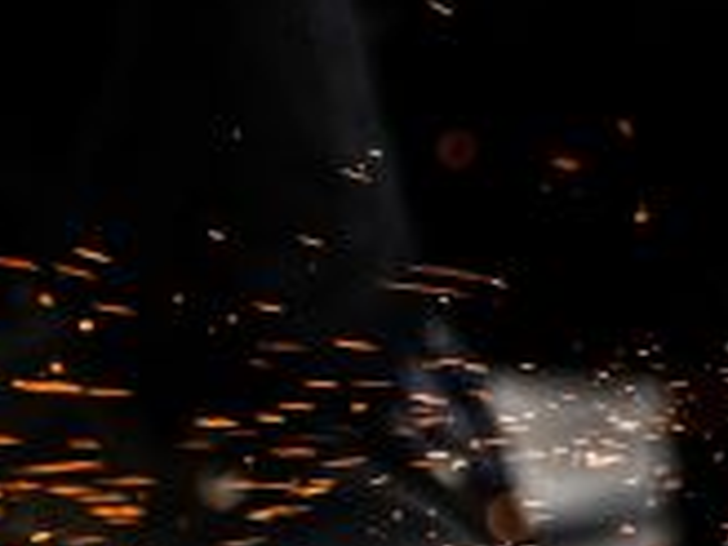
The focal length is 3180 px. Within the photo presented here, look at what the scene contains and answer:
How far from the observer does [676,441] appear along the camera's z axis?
2.14 metres

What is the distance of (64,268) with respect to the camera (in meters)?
1.86

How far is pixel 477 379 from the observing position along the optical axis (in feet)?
6.23

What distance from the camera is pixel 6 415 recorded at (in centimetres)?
194

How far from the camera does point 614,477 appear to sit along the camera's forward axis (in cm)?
242

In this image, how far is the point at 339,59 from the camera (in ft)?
5.58

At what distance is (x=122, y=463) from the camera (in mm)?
1876

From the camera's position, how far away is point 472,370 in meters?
1.90
